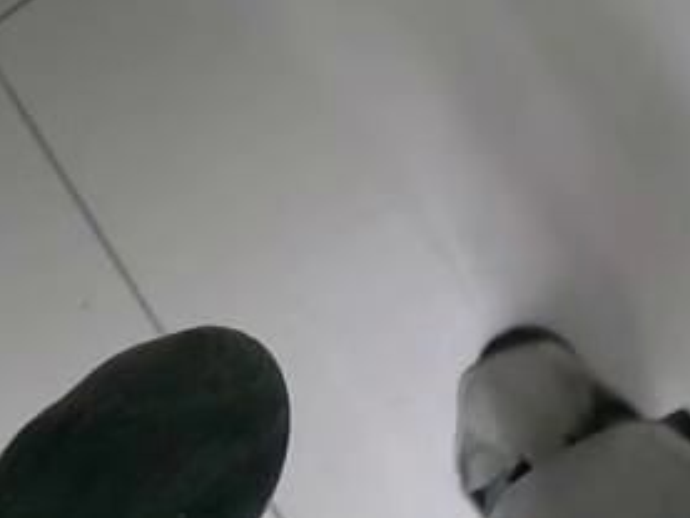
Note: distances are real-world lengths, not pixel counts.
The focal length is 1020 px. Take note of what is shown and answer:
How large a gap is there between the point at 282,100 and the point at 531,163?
0.501ft

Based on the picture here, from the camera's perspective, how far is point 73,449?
7.7 cm

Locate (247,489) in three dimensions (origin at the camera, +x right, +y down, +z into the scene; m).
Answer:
(-0.009, 0.021, 0.095)

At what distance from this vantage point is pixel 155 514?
7.7 centimetres

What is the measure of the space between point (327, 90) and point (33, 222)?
0.20 metres

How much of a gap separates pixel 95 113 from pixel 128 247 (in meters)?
0.08

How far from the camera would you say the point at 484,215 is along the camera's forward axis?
1.964ft

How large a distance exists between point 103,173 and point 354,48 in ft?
0.56

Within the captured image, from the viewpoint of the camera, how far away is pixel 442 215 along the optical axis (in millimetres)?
604

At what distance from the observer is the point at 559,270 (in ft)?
1.94

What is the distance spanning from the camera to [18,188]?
65.3 centimetres

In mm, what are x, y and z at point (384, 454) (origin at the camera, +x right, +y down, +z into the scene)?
(25, 119, 613)

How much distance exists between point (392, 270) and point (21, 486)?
1.770 ft

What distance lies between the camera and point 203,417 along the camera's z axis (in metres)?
0.09

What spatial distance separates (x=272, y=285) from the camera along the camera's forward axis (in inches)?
24.55

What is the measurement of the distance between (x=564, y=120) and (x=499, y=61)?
52mm

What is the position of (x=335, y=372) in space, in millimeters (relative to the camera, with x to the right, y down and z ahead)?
(-4, 69, 618)

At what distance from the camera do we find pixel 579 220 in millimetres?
587
